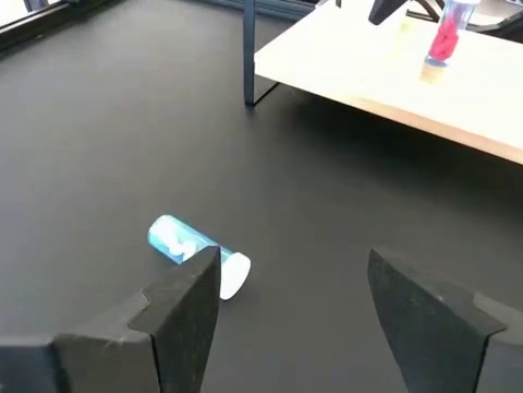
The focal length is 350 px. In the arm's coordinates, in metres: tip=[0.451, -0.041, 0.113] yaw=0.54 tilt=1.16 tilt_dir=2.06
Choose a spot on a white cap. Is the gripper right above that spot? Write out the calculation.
White cap: pixel (235, 266)
Spot straight below the gripper: (262, 380)
Offset right in the image ≈ -0.018 m
Offset up in the image ≈ 0.052 m
Image right, in the arm's axes = (cos(yaw), sin(yaw)) = (cos(0.54), sin(0.54)) = (0.858, 0.514)
Image up, in the arm's axes = (-sin(yaw), cos(yaw)) = (-0.514, 0.858)
Move = offset right × image right + offset up × image up = -0.018 × (0.858, 0.514) + 0.052 × (-0.514, 0.858) = (-0.042, 0.035) m
New position = tip + move = (0.451, -0.041) + (-0.042, 0.035) = (0.409, -0.006) m
Length of the move = √((-0.042)² + 0.035²) = 0.055 m
Lined up (within 0.02 m)? 0.055 ≥ 0.02, so no
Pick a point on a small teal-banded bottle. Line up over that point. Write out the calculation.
Small teal-banded bottle: pixel (178, 240)
Spot straight below the gripper: (262, 380)
Offset right in the image ≈ -0.054 m
Offset up in the image ≈ 0.070 m
Image right, in the arm's axes = (cos(yaw), sin(yaw)) = (cos(0.54), sin(0.54)) = (0.858, 0.514)
Image up, in the arm's axes = (-sin(yaw), cos(yaw)) = (-0.514, 0.858)
Move = offset right × image right + offset up × image up = -0.054 × (0.858, 0.514) + 0.070 × (-0.514, 0.858) = (-0.082, 0.032) m
New position = tip + move = (0.451, -0.041) + (-0.082, 0.032) = (0.369, -0.009) m
Length of the move = √((-0.082)² + 0.032²) = 0.088 m
Lined up before the move (within 0.02 m)? 0.088 ≥ 0.02, so no
